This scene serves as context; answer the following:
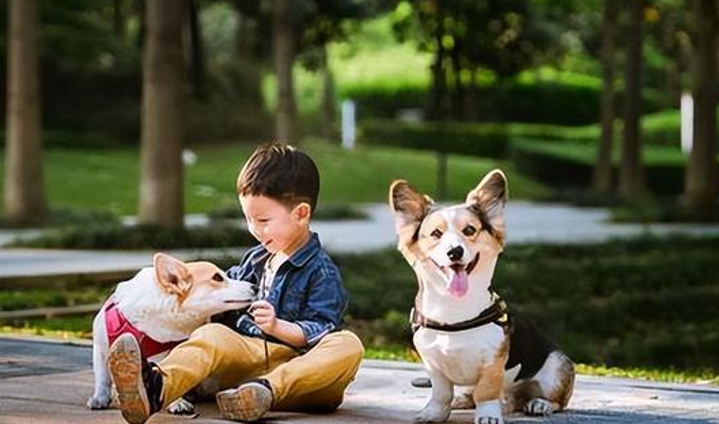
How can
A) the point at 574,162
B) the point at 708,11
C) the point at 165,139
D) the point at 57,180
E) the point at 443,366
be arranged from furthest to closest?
the point at 574,162 → the point at 57,180 → the point at 708,11 → the point at 165,139 → the point at 443,366

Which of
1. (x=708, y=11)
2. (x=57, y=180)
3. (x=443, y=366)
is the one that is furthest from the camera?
(x=57, y=180)

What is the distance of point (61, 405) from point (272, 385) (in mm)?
1088

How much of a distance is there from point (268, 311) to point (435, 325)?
0.77 metres

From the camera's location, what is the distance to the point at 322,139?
48842 mm

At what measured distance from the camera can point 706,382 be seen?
435 inches

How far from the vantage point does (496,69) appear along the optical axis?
54.5 meters

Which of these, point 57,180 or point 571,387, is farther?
point 57,180

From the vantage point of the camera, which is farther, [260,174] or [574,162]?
[574,162]

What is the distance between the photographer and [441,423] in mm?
8463

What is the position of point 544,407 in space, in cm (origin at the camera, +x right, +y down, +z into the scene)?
(80, 85, 868)

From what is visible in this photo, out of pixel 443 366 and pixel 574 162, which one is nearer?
pixel 443 366

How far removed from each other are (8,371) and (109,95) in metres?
32.9

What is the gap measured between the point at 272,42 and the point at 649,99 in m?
15.2

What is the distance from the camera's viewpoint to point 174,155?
74.0 feet

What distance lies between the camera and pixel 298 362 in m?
8.56

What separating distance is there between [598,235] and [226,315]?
17.9 metres

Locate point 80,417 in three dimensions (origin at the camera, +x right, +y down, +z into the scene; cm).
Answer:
(-119, 88, 853)

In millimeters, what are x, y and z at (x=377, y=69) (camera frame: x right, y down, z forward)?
(559, -4498, 63307)

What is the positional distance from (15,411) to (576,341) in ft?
26.0

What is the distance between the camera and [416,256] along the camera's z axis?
835cm

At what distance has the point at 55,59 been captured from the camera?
4171 centimetres

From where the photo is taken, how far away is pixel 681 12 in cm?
6259
